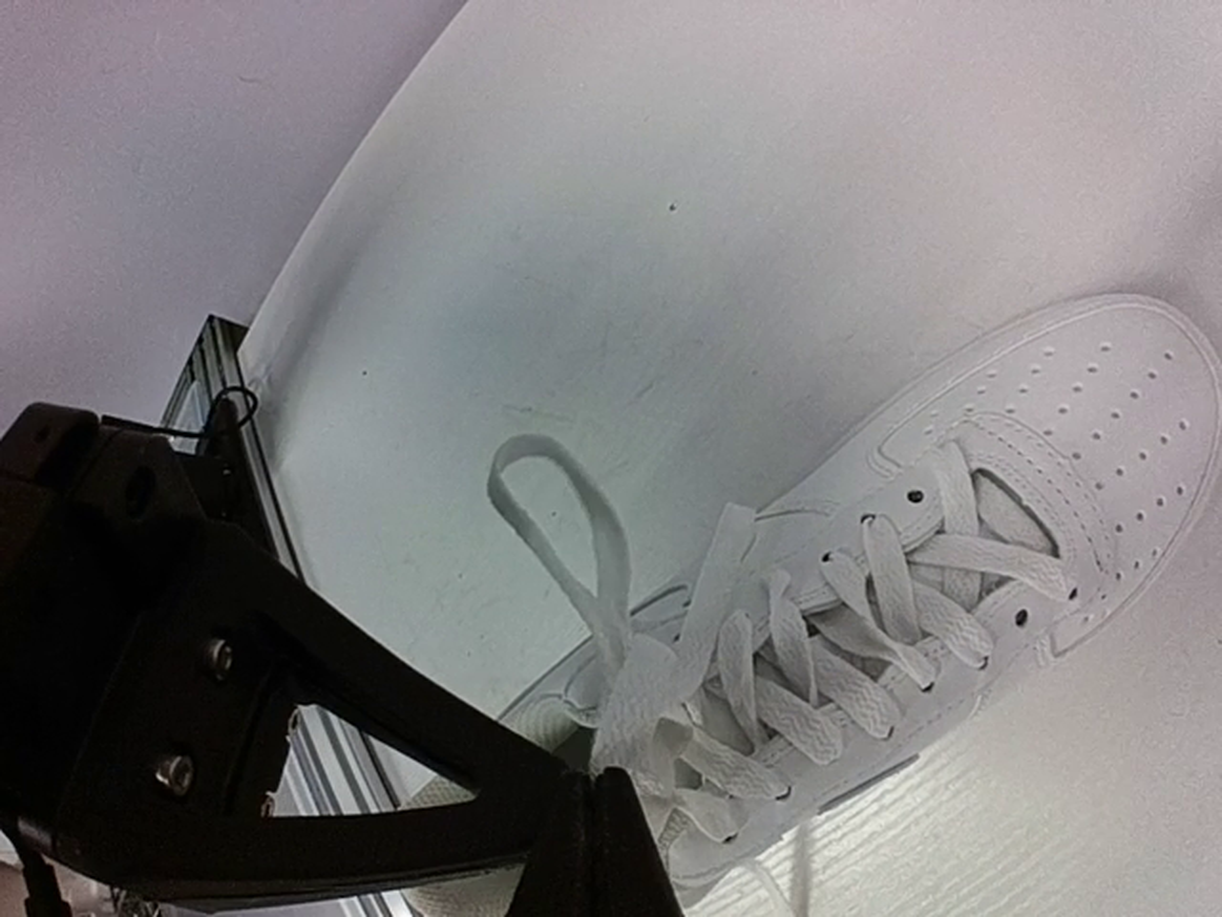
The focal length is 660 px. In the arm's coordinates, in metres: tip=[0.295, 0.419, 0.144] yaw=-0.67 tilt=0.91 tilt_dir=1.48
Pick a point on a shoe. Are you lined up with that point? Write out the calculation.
Shoe: pixel (1020, 491)
Spot straight below the gripper: (708, 752)
Offset right in the image ≈ 0.064 m
Offset up in the image ≈ 0.051 m
Image right, in the arm's axes = (cos(yaw), sin(yaw)) = (cos(-0.67), sin(-0.67)) = (0.784, -0.621)
Image up, in the arm's axes = (-sin(yaw), cos(yaw)) = (0.621, 0.784)
Move = offset right · image right + offset up · image up = 0.064 · (0.784, -0.621) + 0.051 · (0.621, 0.784) = (0.082, 0.000) m
Goal = tip + move = (0.295, 0.419) + (0.082, 0.000) = (0.377, 0.419) m
Length of the move = √(0.082² + 0.000²) = 0.082 m
Lined up (within 0.02 m)? 0.082 ≥ 0.02, so no
